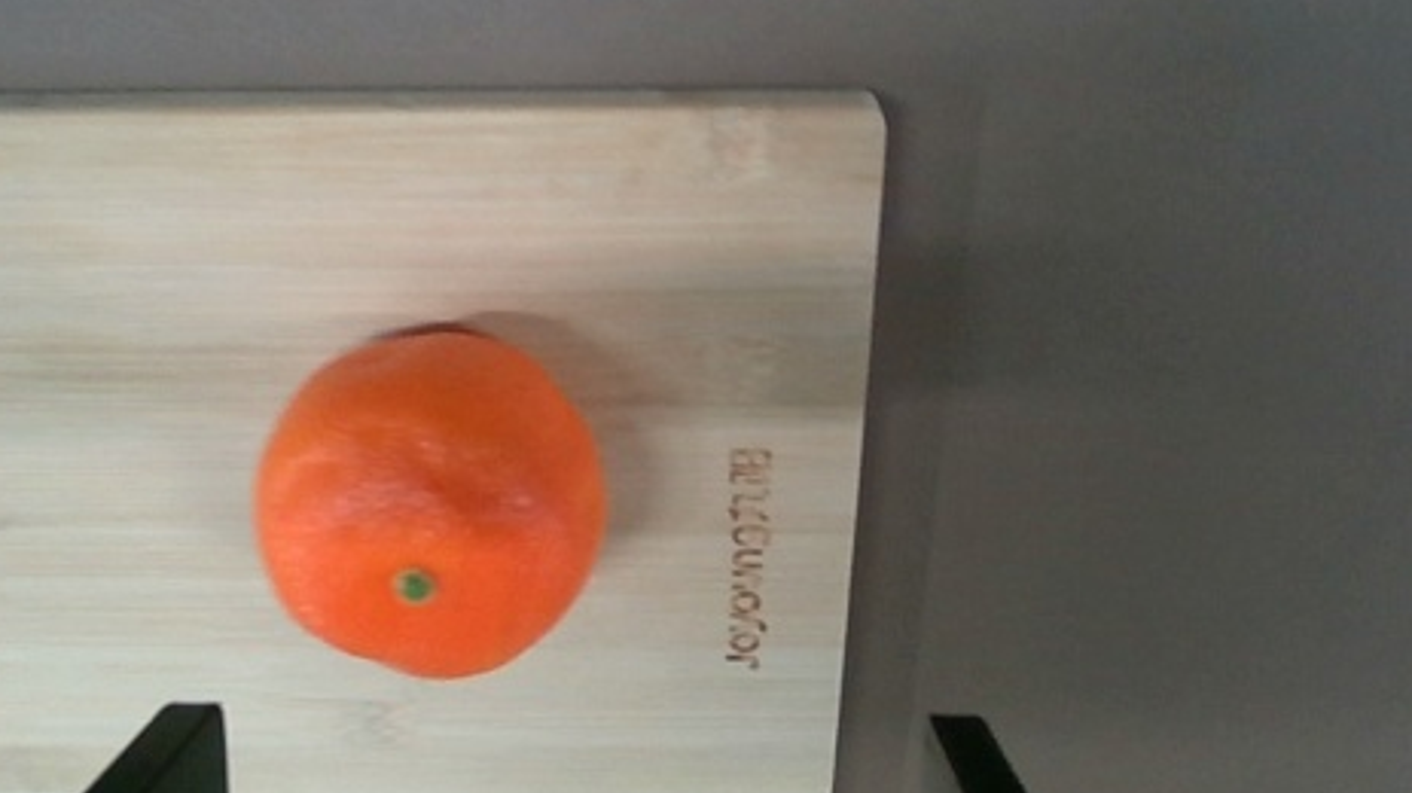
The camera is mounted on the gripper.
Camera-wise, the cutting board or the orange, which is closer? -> the orange
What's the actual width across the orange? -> approx. 7.1cm
